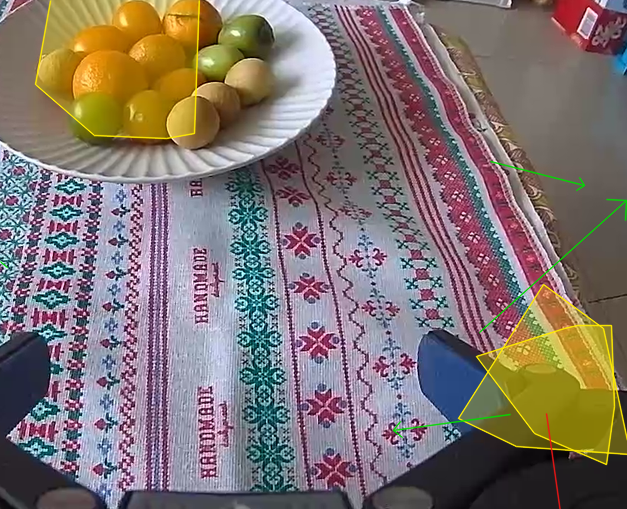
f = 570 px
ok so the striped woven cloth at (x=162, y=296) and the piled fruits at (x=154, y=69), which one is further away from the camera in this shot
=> piled fruits
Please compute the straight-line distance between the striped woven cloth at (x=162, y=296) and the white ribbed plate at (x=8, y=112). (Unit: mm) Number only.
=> 132
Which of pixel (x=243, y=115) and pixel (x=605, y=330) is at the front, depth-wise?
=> pixel (x=243, y=115)
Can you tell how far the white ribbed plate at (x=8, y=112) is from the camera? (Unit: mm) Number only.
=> 264
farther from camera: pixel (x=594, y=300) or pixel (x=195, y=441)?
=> pixel (x=594, y=300)
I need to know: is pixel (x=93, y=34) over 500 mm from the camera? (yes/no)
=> no
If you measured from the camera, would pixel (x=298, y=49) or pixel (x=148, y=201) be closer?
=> pixel (x=148, y=201)
